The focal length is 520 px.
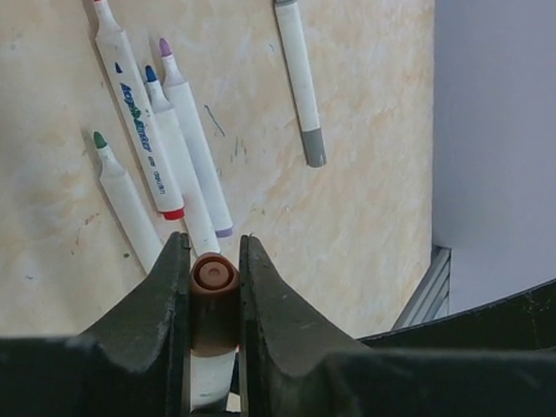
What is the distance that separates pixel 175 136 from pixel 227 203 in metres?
0.072

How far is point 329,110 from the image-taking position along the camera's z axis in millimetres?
384

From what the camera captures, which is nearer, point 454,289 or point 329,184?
point 329,184

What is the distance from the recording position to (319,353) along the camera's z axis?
0.238 feet

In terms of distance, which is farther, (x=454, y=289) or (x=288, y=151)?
(x=454, y=289)

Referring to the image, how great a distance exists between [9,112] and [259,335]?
5.54 inches

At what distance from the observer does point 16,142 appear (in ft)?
0.582

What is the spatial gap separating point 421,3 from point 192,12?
338 millimetres

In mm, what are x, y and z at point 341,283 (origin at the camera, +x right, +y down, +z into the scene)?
(53, 64, 460)

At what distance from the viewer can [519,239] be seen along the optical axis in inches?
27.72

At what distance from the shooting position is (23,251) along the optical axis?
0.619 ft

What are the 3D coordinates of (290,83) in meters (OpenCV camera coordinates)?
(0.007, -0.080, 0.331)

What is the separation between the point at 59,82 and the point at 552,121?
22.75 inches

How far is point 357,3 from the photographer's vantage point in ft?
1.295

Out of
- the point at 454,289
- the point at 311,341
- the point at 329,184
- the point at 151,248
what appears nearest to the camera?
the point at 311,341

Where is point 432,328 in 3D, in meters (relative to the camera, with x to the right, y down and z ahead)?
(0.045, 0.035, 0.162)

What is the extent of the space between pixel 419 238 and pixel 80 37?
0.510 metres

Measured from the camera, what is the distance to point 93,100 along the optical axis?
20.3 cm

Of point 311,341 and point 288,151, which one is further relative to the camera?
point 288,151

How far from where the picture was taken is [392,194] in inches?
20.87

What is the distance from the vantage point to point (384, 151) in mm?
493

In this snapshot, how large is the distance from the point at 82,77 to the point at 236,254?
0.151 metres

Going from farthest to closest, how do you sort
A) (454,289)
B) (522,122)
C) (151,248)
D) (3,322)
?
(454,289) > (522,122) > (151,248) > (3,322)
